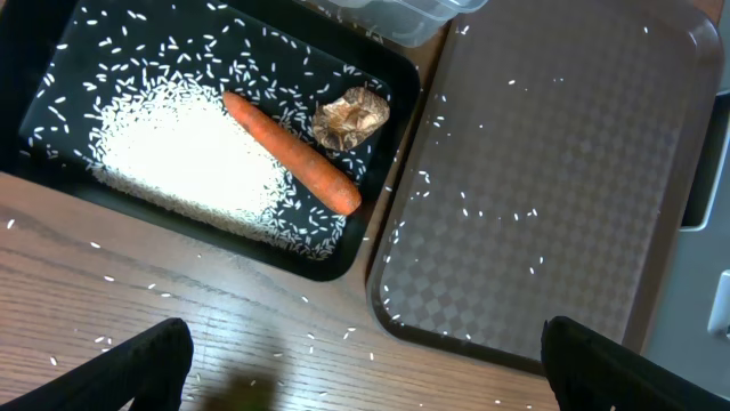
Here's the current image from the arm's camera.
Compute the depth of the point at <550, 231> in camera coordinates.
~361 mm
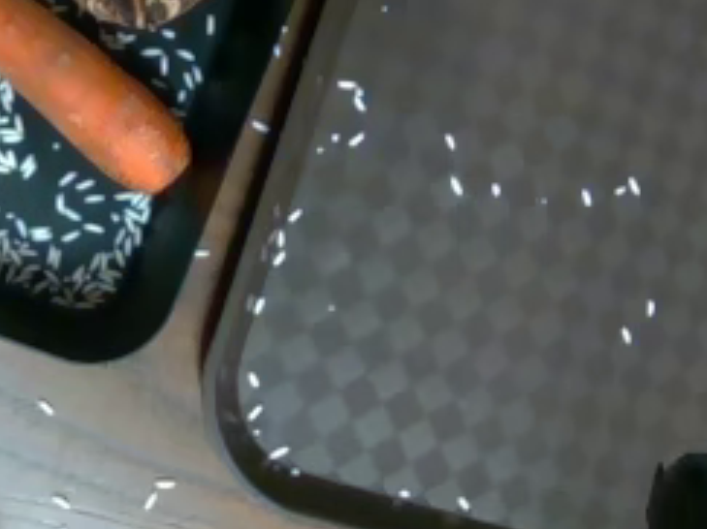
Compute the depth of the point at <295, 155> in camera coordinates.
~325 mm
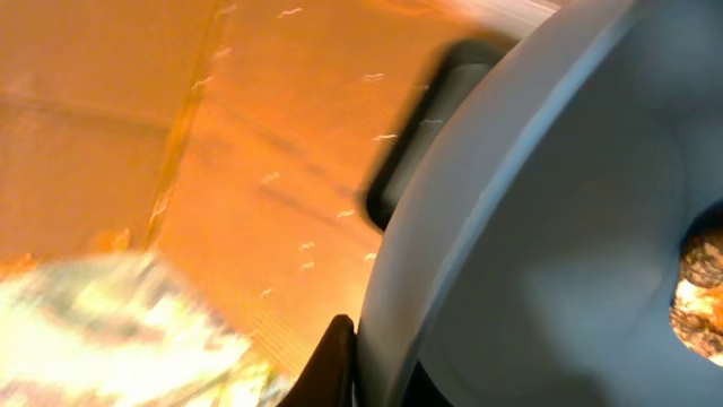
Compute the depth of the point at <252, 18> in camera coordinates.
~478 mm
